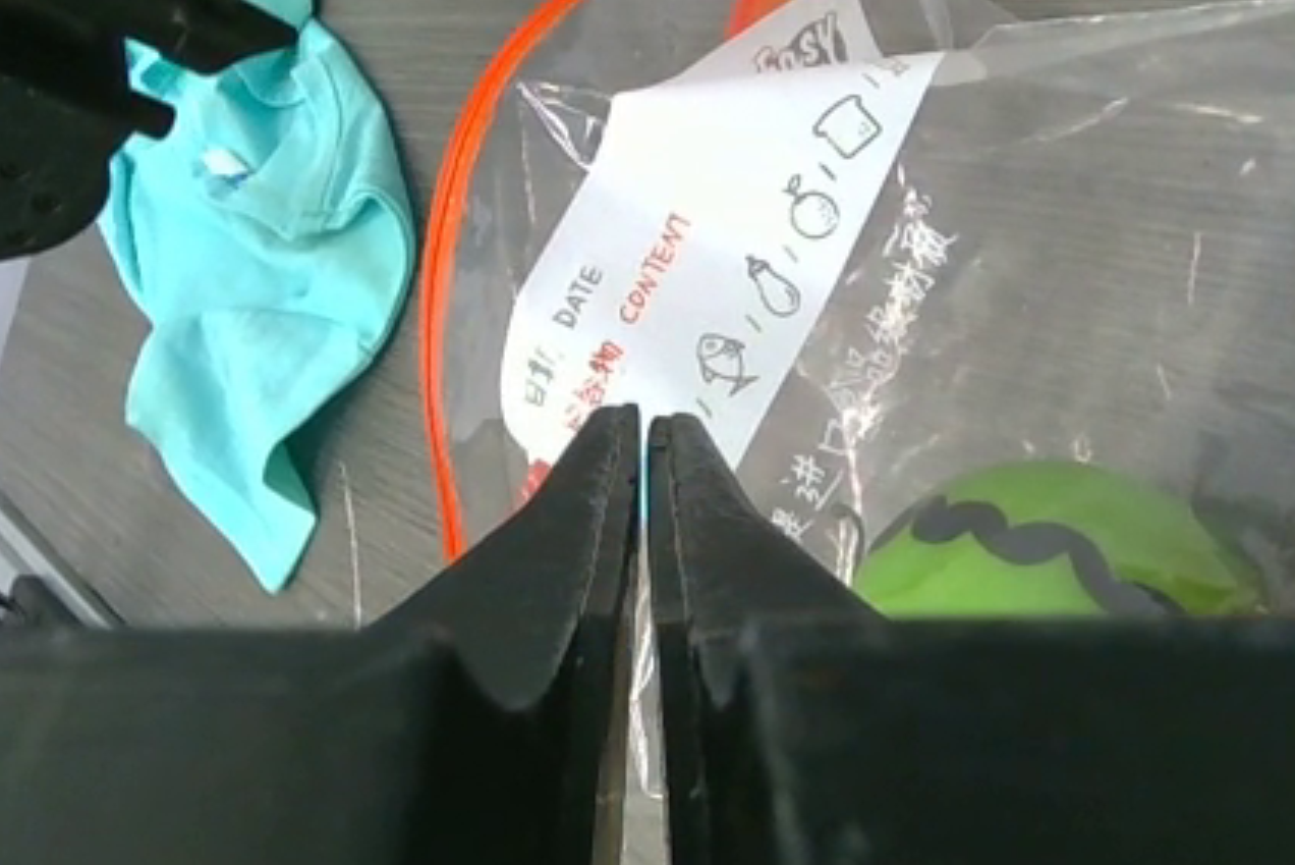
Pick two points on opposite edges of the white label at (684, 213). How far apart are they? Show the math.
True size ≈ 5.1 cm
Edge pixels: (592, 168), (833, 288)
Apparent size = √((833 - 592)² + (288 - 168)²) = 269 px
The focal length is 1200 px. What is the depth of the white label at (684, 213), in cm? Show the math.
Distance from the camera = focal length × true size / apparent size = 1200 × 5.1 / 269 = 22.8 cm
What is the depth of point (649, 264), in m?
0.226
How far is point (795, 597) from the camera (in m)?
0.086
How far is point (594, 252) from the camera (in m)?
0.228
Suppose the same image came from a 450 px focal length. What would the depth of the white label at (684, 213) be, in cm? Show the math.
Distance from the camera = focal length × true size / apparent size = 450 × 5.1 / 269 = 8.5 cm
